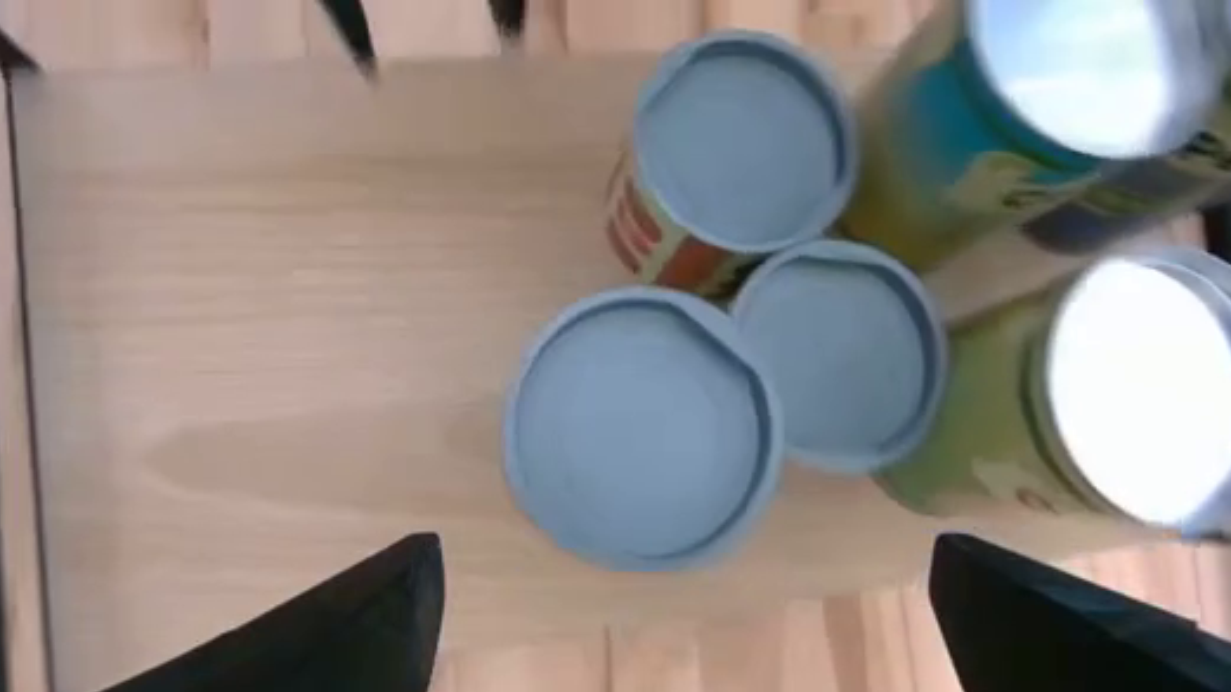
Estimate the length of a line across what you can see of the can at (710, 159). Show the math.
True size: about 6.1 cm
Opposite edges: (631, 131), (842, 207)
Size in the image = sqrt((842 - 631)^2 + (207 - 131)^2) = 224 px
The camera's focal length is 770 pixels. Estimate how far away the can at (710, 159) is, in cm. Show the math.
Distance = focal length * true size / size in the image = 770 * 6.1 / 224 = 21.0 cm
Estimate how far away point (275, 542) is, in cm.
23.4
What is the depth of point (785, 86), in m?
0.215
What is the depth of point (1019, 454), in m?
0.188
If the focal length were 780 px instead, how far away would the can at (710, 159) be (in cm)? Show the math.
Distance = focal length * true size / size in the image = 780 * 6.1 / 224 = 21.2 cm
